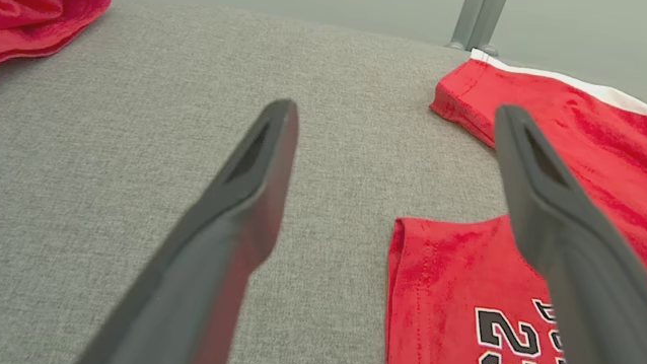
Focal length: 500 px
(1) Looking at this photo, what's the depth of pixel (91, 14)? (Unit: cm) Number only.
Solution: 33.4
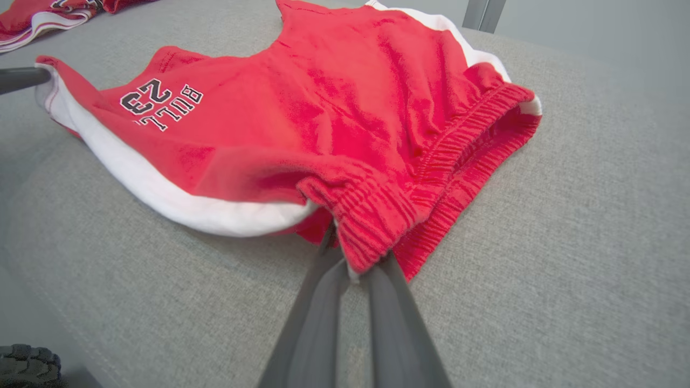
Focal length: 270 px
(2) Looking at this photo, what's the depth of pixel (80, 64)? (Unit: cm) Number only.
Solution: 25.4
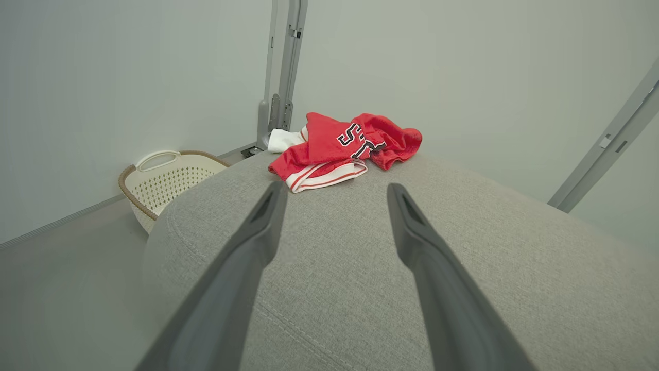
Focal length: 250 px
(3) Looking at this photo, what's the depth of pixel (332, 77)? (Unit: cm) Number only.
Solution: 72.0
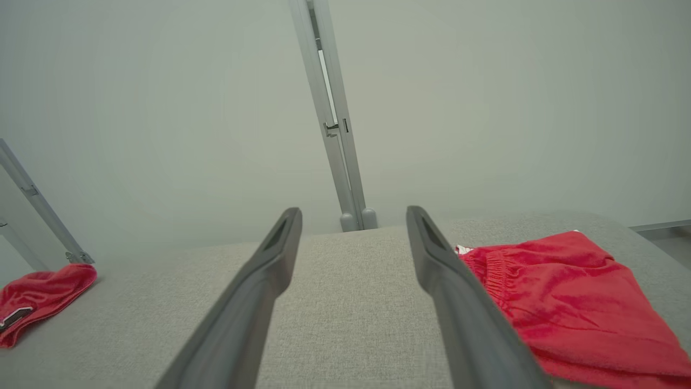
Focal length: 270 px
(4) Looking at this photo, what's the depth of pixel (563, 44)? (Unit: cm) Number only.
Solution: 46.4
